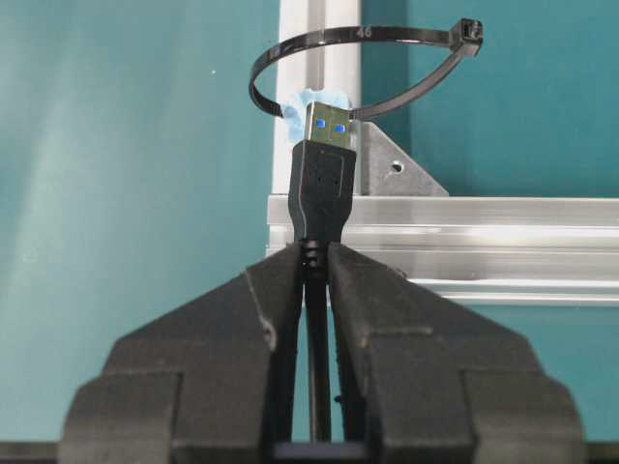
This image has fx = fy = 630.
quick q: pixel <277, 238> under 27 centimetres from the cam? yep
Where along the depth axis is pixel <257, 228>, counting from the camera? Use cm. 22.9 centimetres.
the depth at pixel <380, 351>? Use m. Around 0.079 metres.
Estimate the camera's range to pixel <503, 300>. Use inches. Looks like 8.1 inches.
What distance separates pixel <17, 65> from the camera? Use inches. I'd say 10.1 inches.
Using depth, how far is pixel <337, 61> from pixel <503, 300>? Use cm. It comes to 9.9 centimetres.
